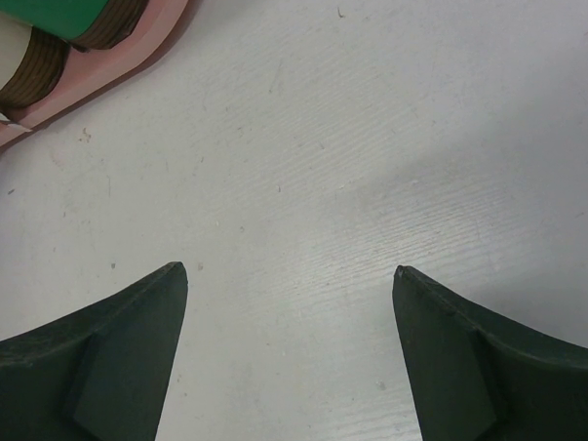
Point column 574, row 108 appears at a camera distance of 7.8 inches.
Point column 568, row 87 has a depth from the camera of 7.8 inches.
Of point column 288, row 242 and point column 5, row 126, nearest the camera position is point column 288, row 242.
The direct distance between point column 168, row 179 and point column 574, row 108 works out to 10.4 inches.
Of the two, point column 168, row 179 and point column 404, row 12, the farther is point column 168, row 179.
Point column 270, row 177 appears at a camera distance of 11.0 inches.
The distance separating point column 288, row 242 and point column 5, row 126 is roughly 12.7 inches.
